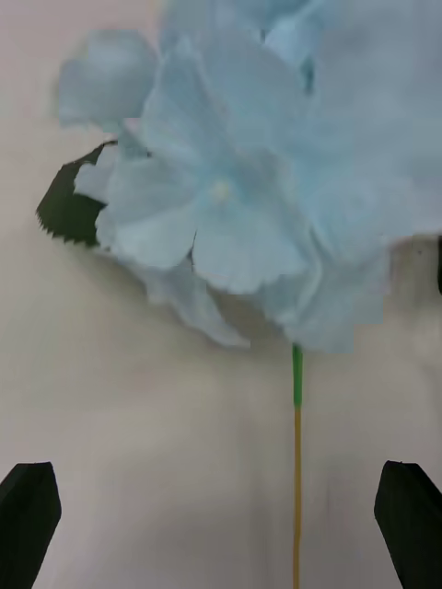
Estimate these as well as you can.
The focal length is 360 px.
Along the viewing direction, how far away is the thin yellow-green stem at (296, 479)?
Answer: Around 7.1 inches
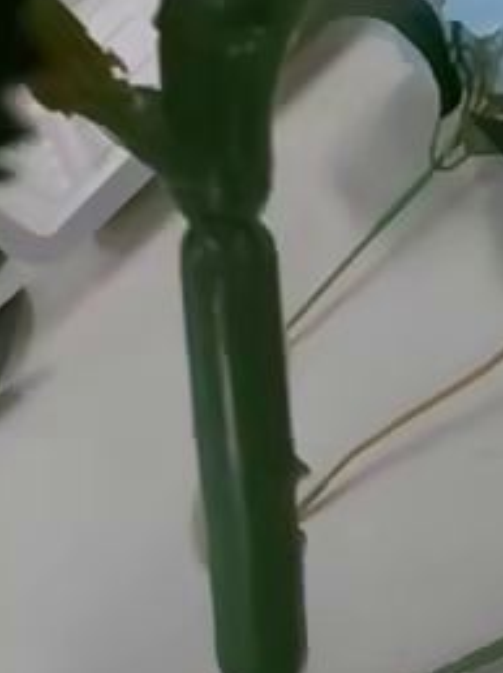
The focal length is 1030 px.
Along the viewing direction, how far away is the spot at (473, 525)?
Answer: Around 15.1 inches
